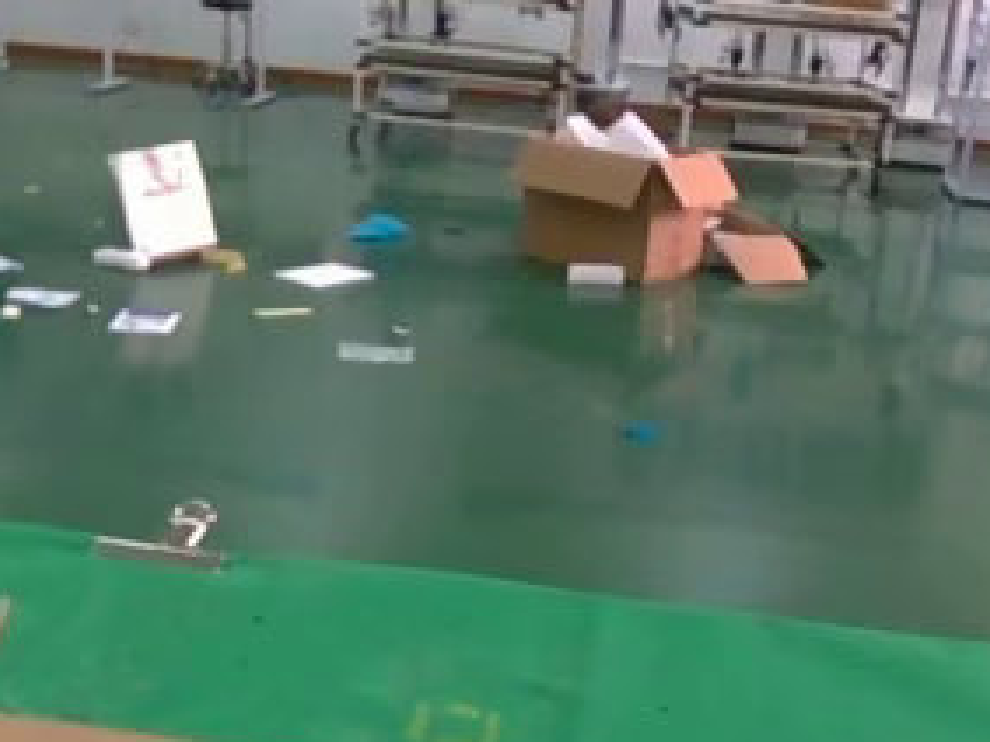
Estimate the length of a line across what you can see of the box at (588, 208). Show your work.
Real span ≈ 57.3 cm
Endpoints: (523, 201), (704, 221)
Apparent span = √((704 - 523)² + (221 - 201)²) = 182 px
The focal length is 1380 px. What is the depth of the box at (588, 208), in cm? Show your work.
Depth = focal length × real span / apparent span = 1380 × 57.3 / 182 = 434.5 cm
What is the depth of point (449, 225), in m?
4.835
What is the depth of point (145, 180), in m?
4.037
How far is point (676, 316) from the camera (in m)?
4.104
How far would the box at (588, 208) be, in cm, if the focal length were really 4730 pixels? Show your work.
Depth = focal length × real span / apparent span = 4730 × 57.3 / 182 = 1489.2 cm
